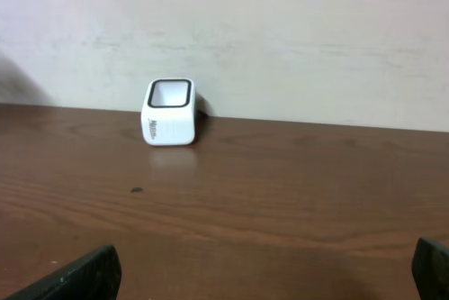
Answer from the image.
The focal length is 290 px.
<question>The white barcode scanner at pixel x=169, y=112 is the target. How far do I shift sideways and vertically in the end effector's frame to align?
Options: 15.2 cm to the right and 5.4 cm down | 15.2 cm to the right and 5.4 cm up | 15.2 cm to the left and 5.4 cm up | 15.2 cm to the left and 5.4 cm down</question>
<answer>15.2 cm to the left and 5.4 cm down</answer>
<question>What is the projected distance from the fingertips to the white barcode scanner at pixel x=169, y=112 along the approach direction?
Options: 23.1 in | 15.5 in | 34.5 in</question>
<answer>15.5 in</answer>
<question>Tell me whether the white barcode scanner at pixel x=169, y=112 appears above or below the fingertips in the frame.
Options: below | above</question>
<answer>above</answer>
